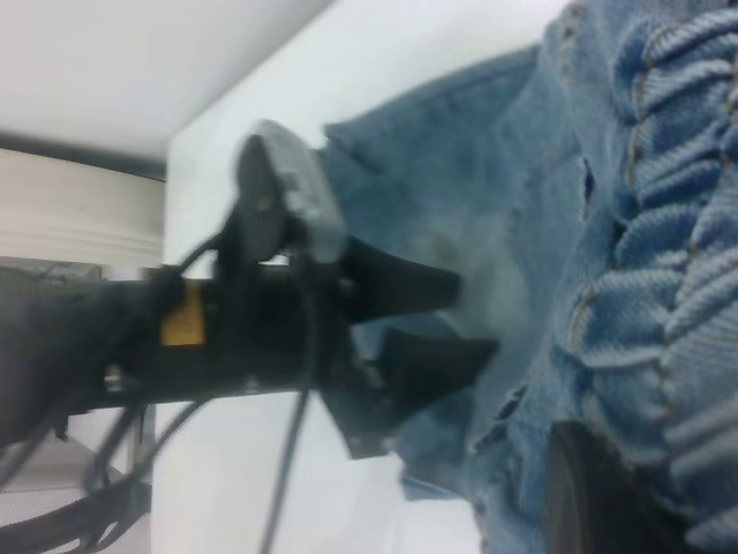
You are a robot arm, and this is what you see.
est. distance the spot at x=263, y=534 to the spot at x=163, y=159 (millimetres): 699
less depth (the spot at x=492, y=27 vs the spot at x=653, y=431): spot at x=653, y=431
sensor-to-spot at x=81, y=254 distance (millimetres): 1223
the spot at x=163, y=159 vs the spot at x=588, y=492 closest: spot at x=588, y=492
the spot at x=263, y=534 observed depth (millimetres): 674
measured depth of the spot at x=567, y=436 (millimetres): 115
